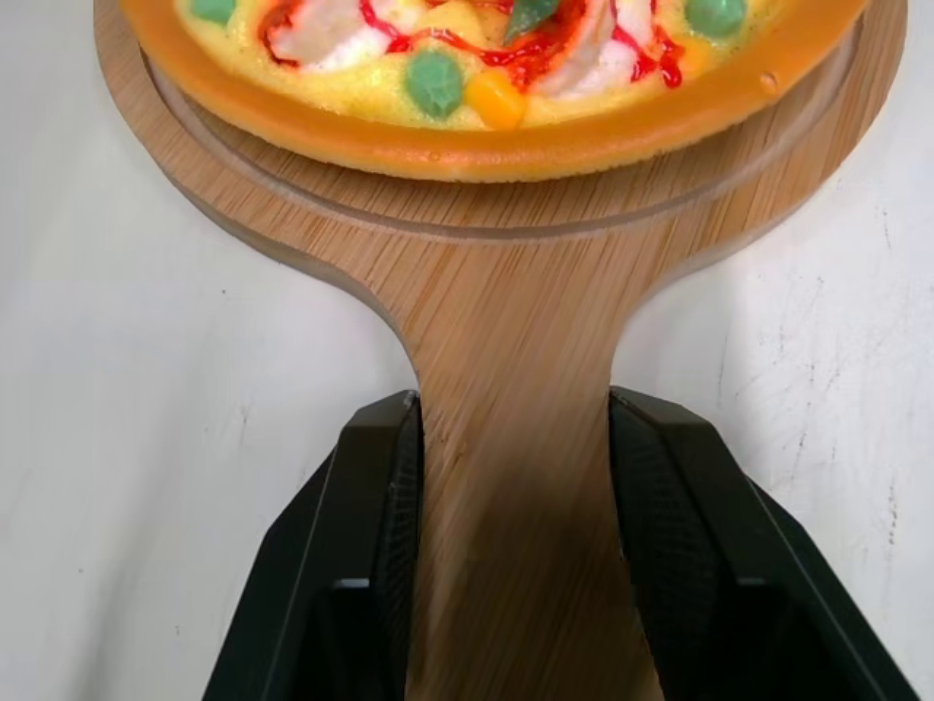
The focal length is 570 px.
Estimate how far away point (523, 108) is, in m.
0.090
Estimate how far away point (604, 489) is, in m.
0.086
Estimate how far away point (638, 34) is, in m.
0.103
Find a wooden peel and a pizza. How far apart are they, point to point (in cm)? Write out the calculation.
Wooden peel: at (507, 285), depth ≈ 9.8 cm
Pizza: at (419, 88), depth ≈ 9.1 cm
Difference across the image ≈ 3.4 cm
Depth difference = 9.8 − 9.1 = 0.7 cm
Straight-line distance = √(difference across the image² + depth difference²) = √(3.4² + 0.7²) = 3.5 cm
